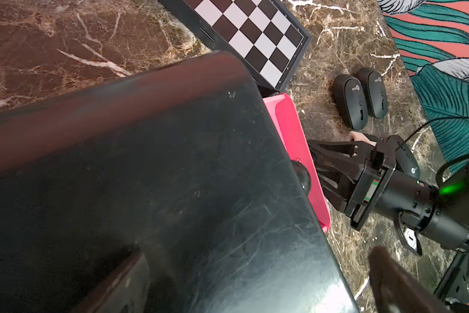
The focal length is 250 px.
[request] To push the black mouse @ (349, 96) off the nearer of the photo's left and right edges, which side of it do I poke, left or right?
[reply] left
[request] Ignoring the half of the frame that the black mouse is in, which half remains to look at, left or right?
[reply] left
